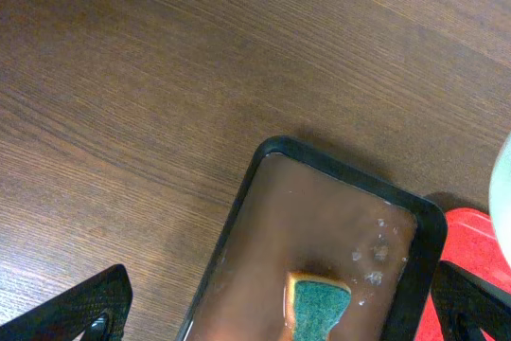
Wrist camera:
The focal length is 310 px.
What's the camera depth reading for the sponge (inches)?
10
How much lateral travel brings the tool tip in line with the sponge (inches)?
right: 1
